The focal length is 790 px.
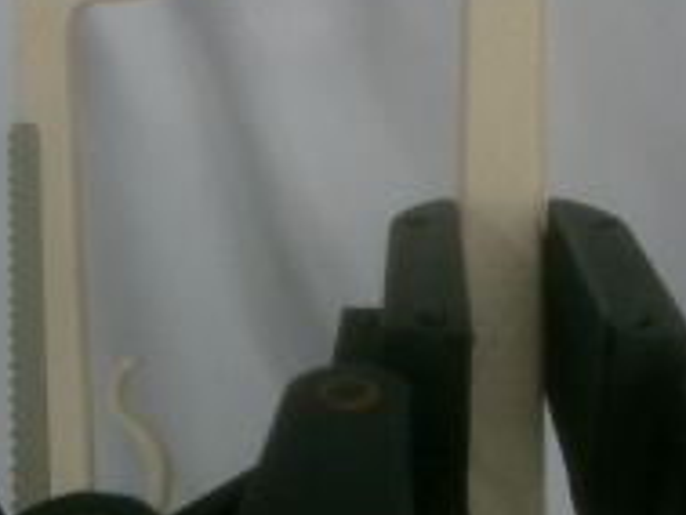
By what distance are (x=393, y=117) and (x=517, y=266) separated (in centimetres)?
8.4

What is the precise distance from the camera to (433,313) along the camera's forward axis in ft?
0.250

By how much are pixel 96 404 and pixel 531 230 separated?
0.116 meters

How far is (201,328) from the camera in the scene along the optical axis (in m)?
0.175

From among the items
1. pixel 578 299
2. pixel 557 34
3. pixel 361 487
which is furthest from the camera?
pixel 557 34

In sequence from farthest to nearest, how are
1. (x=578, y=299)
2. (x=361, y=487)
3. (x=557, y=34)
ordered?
(x=557, y=34)
(x=578, y=299)
(x=361, y=487)

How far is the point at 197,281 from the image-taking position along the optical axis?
0.175m

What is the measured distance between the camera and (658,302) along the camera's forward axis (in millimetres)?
75

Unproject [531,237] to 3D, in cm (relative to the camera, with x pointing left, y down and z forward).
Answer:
(-2.3, -0.2, 9.4)

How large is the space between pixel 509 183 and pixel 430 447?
1.39 inches

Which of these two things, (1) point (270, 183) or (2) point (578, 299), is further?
(1) point (270, 183)

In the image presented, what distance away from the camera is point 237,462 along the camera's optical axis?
0.174m

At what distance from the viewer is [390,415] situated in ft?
0.220

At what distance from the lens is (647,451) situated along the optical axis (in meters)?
0.073

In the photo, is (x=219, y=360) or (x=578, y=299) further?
(x=219, y=360)

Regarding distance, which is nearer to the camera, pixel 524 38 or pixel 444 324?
pixel 444 324

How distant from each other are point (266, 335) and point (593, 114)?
0.281 ft

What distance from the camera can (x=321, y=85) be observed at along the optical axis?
173mm

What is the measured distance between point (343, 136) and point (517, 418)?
9.3 cm

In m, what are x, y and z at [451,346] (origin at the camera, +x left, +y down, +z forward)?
(-0.010, 0.008, 0.074)

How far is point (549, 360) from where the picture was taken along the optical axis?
9.1cm

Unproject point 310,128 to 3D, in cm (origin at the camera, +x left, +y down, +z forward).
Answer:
(0.7, -2.8, 17.3)
